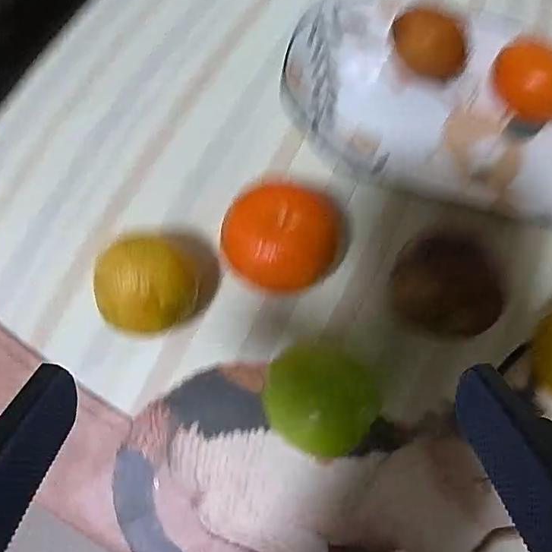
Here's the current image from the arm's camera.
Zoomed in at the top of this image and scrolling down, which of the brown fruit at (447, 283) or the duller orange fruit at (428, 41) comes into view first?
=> the duller orange fruit
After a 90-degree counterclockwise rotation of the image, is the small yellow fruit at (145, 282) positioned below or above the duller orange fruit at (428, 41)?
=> below
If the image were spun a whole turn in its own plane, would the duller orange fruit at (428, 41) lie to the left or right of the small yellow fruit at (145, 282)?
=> right
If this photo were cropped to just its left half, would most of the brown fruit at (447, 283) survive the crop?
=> no
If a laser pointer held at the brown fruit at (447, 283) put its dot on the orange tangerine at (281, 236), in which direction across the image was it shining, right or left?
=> left
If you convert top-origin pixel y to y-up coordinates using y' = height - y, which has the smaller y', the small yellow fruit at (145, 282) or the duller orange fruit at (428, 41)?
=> the small yellow fruit
